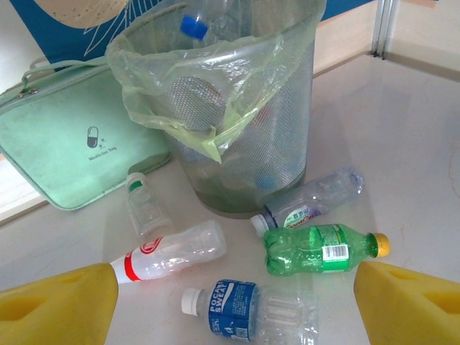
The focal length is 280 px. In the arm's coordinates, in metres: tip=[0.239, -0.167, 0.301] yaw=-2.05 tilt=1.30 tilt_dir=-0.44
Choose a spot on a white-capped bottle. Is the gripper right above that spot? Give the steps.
White-capped bottle: pixel (171, 253)
Spot straight below the gripper: below the picture
Error right in the picture ≈ -0.125 m
Error up in the picture ≈ 0.169 m
Picture right, in the arm's axes = (cos(yaw), sin(yaw)) = (cos(-2.05), sin(-2.05)) = (-0.461, -0.887)
Picture up, in the arm's axes = (-sin(yaw), cos(yaw)) = (0.887, -0.461)
Move = error right · picture right + error up · picture up = -0.125 · (-0.461, -0.887) + 0.169 · (0.887, -0.461) = (0.208, 0.033) m
New position = tip + move = (0.239, -0.167) + (0.208, 0.033) = (0.447, -0.134) m
Length of the move = √(0.208² + 0.033²) = 0.211 m
Lined up (within 0.02 m)? 0.211 ≥ 0.02, so no
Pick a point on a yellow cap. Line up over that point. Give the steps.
Yellow cap: pixel (384, 246)
Spot straight below the gripper: below the picture
Error right in the picture ≈ 0.153 m
Error up in the picture ≈ 0.159 m
Picture right, in the arm's axes = (cos(yaw), sin(yaw)) = (cos(-2.05), sin(-2.05)) = (-0.461, -0.887)
Picture up, in the arm's axes = (-sin(yaw), cos(yaw)) = (0.887, -0.461)
Move = error right · picture right + error up · picture up = 0.153 · (-0.461, -0.887) + 0.159 · (0.887, -0.461) = (0.070, -0.209) m
New position = tip + move = (0.239, -0.167) + (0.070, -0.209) = (0.309, -0.376) m
Length of the move = √(0.070² + (-0.209)²) = 0.220 m
Already lined up (within 0.02 m)? 0.220 ≥ 0.02, so no
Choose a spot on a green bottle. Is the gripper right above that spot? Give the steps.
Green bottle: pixel (320, 248)
Spot straight below the gripper: below the picture
Error right in the picture ≈ 0.070 m
Error up in the picture ≈ 0.150 m
Picture right, in the arm's axes = (cos(yaw), sin(yaw)) = (cos(-2.05), sin(-2.05)) = (-0.461, -0.887)
Picture up, in the arm's axes = (-sin(yaw), cos(yaw)) = (0.887, -0.461)
Move = error right · picture right + error up · picture up = 0.070 · (-0.461, -0.887) + 0.150 · (0.887, -0.461) = (0.101, -0.131) m
New position = tip + move = (0.239, -0.167) + (0.101, -0.131) = (0.340, -0.298) m
Length of the move = √(0.101² + (-0.131)²) = 0.165 m
Lined up (within 0.02 m)? 0.165 ≥ 0.02, so no
